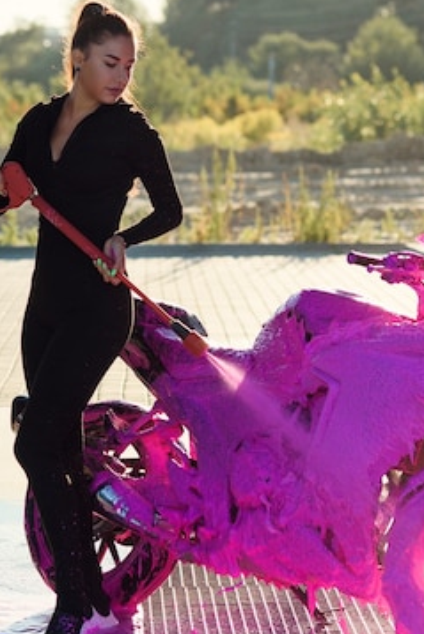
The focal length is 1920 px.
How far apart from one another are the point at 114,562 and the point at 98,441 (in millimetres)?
563

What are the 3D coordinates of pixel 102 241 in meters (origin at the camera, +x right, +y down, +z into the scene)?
(-0.29, -0.20, 5.13)

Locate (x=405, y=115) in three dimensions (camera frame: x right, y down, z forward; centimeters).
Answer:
(396, -412, 3921)

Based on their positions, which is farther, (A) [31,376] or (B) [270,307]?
(B) [270,307]

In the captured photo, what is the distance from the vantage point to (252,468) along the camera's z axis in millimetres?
5026

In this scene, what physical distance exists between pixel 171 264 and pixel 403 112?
2185 cm

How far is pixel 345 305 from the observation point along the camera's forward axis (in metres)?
5.07

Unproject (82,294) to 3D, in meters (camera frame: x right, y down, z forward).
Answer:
(-0.34, -0.06, 5.07)

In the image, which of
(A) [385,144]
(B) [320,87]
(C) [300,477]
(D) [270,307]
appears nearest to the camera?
(C) [300,477]

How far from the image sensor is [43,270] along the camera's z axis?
514cm

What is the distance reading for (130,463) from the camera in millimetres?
5406

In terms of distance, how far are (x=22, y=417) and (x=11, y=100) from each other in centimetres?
4914

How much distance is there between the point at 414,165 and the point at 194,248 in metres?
17.3

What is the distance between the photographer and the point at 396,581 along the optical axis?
484 centimetres

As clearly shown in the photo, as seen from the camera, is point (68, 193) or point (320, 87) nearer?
point (68, 193)

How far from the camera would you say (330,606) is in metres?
5.64

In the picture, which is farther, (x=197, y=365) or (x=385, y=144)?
(x=385, y=144)

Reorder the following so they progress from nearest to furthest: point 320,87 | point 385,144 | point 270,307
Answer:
point 270,307 < point 385,144 < point 320,87

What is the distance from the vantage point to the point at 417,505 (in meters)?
4.84

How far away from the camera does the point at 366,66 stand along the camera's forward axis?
241 ft

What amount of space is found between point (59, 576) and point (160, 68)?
49.9 m

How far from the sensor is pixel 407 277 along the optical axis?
5070mm

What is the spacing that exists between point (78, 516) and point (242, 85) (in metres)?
64.7
